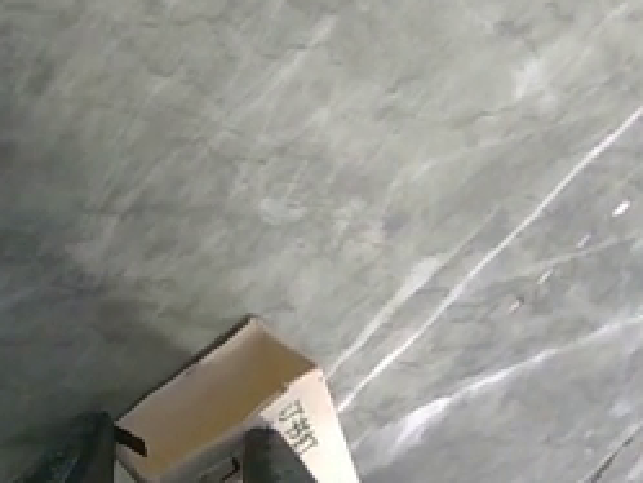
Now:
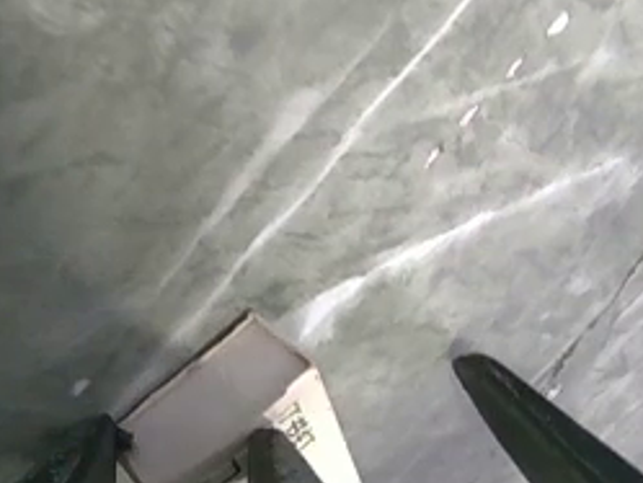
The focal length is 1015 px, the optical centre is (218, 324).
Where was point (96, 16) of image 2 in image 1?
[300, 211]
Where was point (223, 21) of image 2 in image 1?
[381, 213]
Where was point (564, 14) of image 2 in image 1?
[626, 201]
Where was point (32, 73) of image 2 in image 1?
[252, 249]
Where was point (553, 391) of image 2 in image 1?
out of view
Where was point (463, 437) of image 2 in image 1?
out of view
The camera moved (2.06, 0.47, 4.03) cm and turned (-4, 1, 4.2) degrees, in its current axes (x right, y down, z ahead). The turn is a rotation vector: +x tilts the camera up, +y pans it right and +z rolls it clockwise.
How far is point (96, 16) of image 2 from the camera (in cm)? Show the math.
Match in image 1: (300, 211)
Lens distortion: small
With the camera's turn undone = (300, 211) rotated by (4, -1, -4.2) degrees = (272, 134)
Parallax in x = 272 − 96 = 176 px
Pixels from centre = 272 − 218 = 54 px
Depth = (focal length × move right − pixels from centre × move ahead) / parallax = (1015 × 2.06 − 54 × 4.03) / 176 = (2090.9 − 217.62) / 176 = 1873.28 / 176 = 10.6 cm
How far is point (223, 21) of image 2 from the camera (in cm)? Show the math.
Match in image 1: (381, 213)
Lens distortion: small
With the camera's turn undone = (381, 213) rotated by (4, -1, -4.2) degrees = (353, 130)
Parallax in x = 353 − 223 = 130 px
Pixels from centre = 353 − 218 = 135 px
Depth = (focal length × move right − pixels from centre × move ahead) / parallax = (1015 × 2.06 − 135 × 4.03) / 130 = (2090.9 − 544.05) / 130 = 1546.85 / 130 = 11.9 cm
